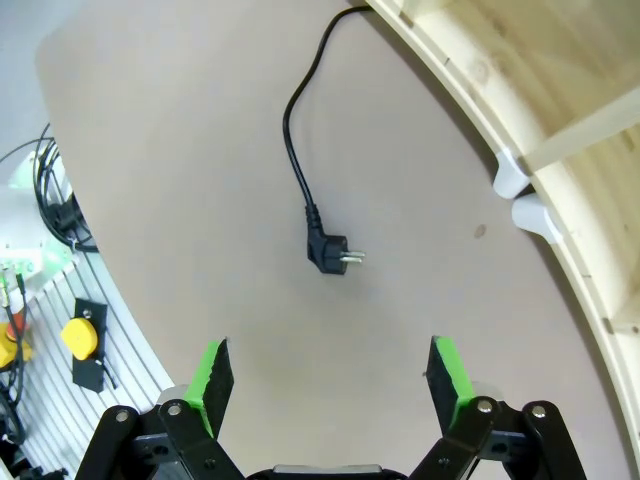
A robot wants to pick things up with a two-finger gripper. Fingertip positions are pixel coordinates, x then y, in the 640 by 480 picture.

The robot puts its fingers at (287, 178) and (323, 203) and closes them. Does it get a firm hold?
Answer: No

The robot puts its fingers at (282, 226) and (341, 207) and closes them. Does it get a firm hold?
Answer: Yes

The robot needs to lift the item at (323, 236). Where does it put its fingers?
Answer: [[287, 214], [336, 203]]

